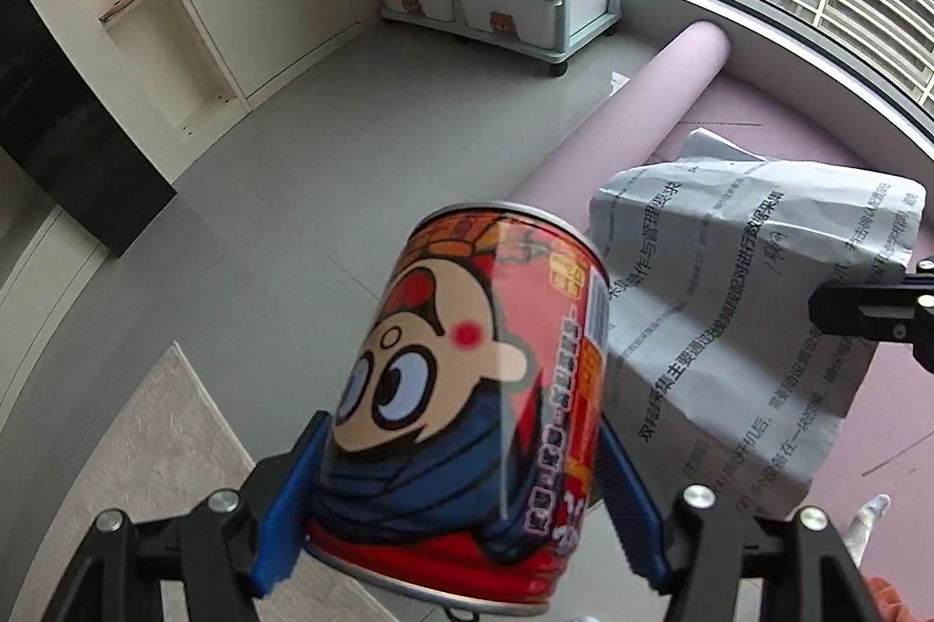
Side to side, the width of the red drink can is about 5.7 cm.
Between the cream rug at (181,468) and the paper, the more distant from the lens is the cream rug.
The camera's distance to the red drink can comes out to 7.8 cm.
